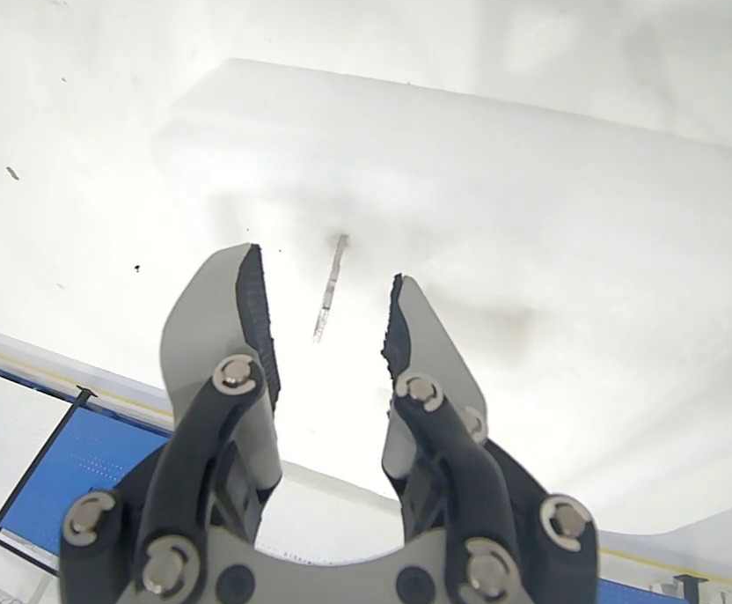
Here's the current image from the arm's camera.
Question: how far the spot at pixel (x=416, y=322) from the spot at pixel (x=215, y=53)
I need it in m. Roughly is fine.
Answer: Around 0.11 m.

Question: What depth would a depth sensor at the camera report for the spot at pixel (x=215, y=53), in m? Roughly is fine.
Answer: Around 0.14 m.

Question: Which is nearer in depth, the spot at pixel (x=312, y=555) or the spot at pixel (x=722, y=475)?
Answer: The spot at pixel (x=722, y=475).

